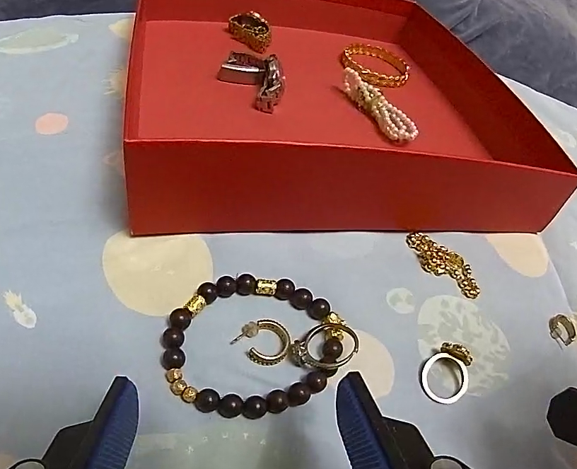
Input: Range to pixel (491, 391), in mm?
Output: 168 mm
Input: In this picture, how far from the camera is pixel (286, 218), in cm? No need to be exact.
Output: 19 cm
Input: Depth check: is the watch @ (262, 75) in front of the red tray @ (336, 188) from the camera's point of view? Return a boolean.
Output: false
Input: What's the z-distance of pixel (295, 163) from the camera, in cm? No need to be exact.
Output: 16 cm
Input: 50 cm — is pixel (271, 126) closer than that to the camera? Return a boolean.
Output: true
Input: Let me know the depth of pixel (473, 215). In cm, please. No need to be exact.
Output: 22 cm
